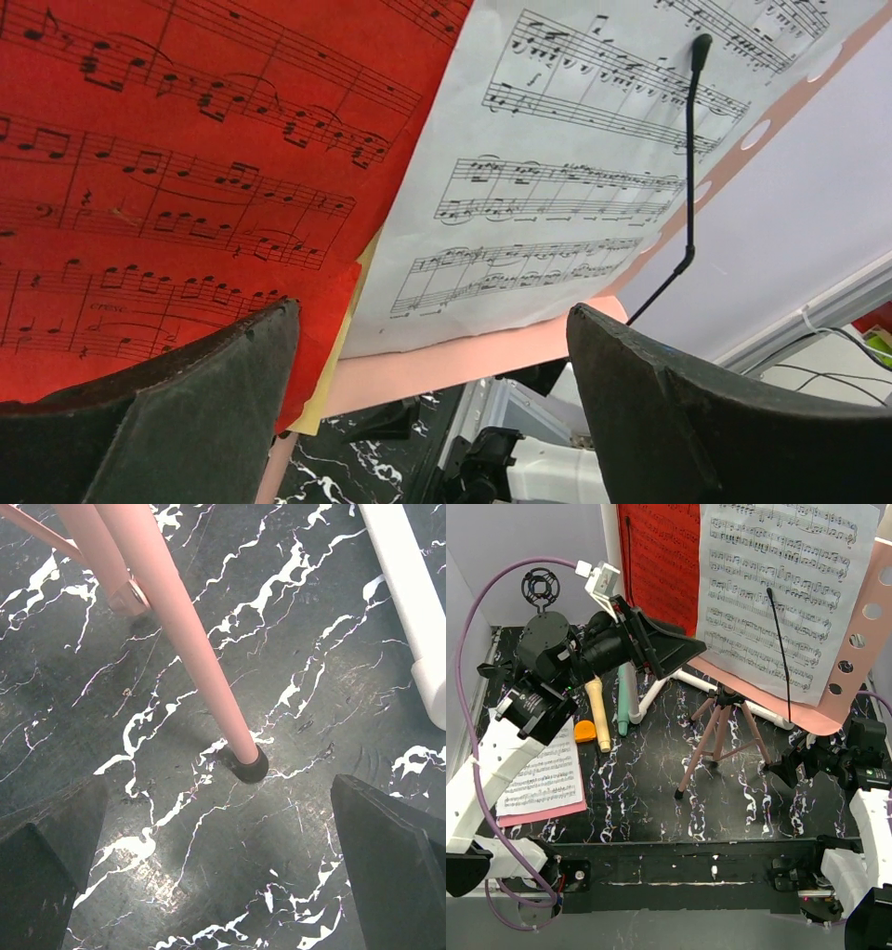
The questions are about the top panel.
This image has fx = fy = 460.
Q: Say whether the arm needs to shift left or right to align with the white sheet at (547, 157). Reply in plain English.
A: Horizontally, the white sheet at (547, 157) is offset from the gripper to the right.
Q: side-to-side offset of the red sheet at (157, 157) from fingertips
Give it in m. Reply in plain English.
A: The arm's lateral step to align the jaws with the red sheet at (157, 157) is 0.062 m to the left.
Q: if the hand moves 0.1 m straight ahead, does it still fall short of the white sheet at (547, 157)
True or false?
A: False
